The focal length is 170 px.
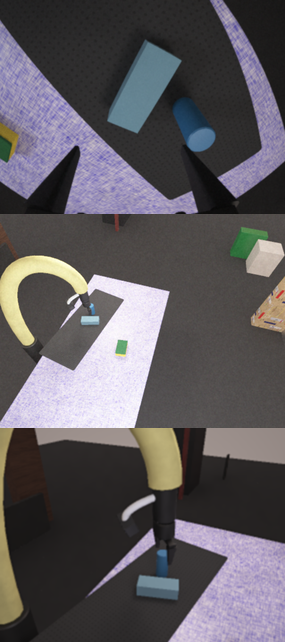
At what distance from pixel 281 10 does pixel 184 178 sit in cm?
111.3

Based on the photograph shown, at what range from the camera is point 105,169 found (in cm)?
28.7

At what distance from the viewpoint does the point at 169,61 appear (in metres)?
0.18

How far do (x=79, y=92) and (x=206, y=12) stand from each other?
19.3 centimetres

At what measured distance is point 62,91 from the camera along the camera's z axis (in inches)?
8.48

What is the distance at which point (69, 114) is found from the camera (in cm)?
23.4

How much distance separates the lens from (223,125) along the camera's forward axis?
0.26 metres

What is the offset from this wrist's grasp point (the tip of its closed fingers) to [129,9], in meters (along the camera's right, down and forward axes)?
(-0.006, -0.140, 0.067)

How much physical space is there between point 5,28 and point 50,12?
0.247 feet

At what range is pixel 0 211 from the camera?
60.00 inches

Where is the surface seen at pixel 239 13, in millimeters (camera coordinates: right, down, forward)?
(512, -477, 719)

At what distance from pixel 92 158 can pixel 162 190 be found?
0.16m

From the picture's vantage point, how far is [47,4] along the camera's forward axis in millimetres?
162

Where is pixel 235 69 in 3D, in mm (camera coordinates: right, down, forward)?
(132, -53, 218)

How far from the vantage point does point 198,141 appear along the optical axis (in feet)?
0.57

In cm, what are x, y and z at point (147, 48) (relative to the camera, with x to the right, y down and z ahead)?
(0.6, -5.9, 17.0)

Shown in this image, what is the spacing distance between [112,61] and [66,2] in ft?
0.31

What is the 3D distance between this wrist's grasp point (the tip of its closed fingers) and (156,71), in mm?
100

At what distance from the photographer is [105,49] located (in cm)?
19.6

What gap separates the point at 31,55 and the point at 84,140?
0.15m
